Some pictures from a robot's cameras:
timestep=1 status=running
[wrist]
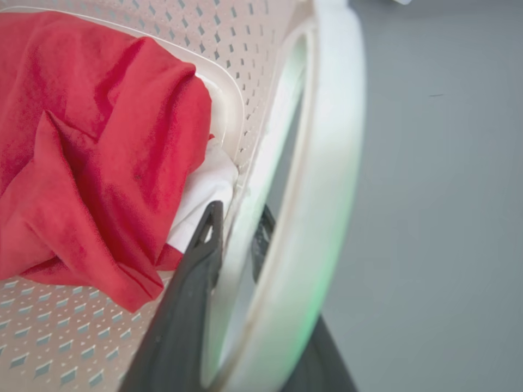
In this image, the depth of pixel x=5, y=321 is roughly 15.9cm.
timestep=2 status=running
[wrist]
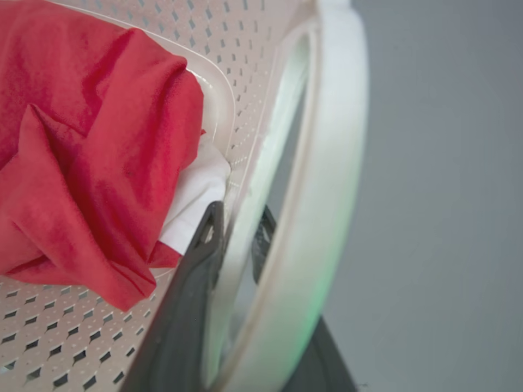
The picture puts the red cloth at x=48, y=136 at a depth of 17.1cm.
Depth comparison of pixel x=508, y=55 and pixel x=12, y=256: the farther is pixel x=508, y=55.
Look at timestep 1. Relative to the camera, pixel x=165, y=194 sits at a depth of 19.0cm.
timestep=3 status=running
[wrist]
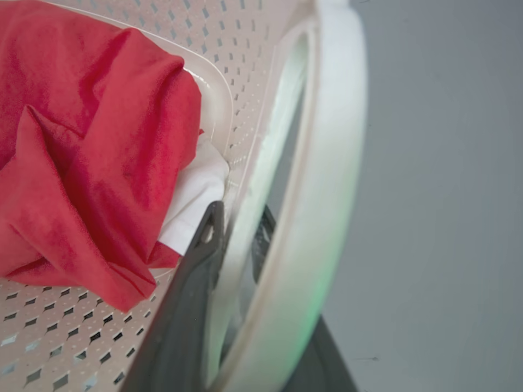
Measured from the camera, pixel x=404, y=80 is 46.1cm away.
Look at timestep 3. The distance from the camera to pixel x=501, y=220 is 46.5cm.
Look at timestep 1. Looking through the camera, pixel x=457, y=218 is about 33.4cm away.
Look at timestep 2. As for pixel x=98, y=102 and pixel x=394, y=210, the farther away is pixel x=394, y=210.
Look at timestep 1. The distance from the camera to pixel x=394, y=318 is 32.4cm.
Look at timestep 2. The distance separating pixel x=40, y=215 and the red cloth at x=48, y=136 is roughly 5.7cm.
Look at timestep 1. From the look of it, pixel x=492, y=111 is 34.1cm from the camera.
